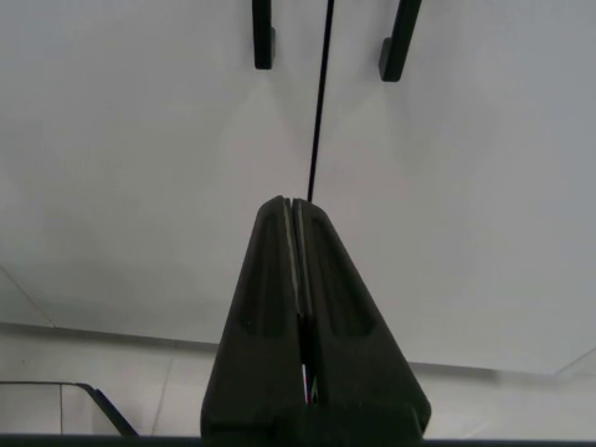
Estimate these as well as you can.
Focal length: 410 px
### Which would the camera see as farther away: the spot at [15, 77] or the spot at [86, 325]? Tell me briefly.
The spot at [86, 325], by depth.

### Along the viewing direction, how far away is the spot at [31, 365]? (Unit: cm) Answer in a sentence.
I'd estimate 69.2 cm.

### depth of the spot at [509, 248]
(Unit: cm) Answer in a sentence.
I'd estimate 44.0 cm.

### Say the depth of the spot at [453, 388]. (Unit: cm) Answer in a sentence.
It's roughly 72.7 cm from the lens.

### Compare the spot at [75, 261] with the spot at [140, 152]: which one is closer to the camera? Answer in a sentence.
I'd say the spot at [140, 152].

